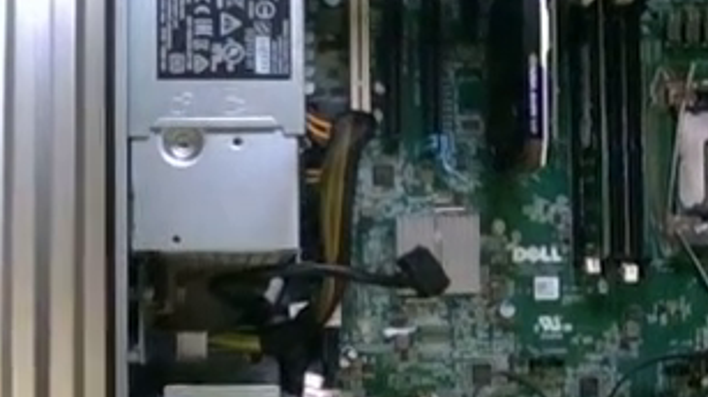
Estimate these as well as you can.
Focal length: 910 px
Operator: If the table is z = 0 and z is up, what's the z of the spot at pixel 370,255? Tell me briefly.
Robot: Its height is 2.0 centimeters.
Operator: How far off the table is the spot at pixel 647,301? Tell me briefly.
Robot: It's 1.8 centimeters up.
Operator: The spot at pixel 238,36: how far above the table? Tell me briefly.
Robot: It's 17.1 centimeters up.
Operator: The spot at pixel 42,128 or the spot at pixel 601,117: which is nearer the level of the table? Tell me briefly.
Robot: It's the spot at pixel 42,128.
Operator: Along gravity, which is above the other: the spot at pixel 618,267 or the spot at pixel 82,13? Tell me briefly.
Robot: The spot at pixel 618,267 is higher.
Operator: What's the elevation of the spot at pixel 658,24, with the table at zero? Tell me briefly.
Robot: Its height is 2.1 centimeters.
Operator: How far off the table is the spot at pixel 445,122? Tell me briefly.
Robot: It's 2.0 centimeters up.
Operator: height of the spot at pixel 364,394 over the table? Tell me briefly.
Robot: It's 1.9 centimeters up.
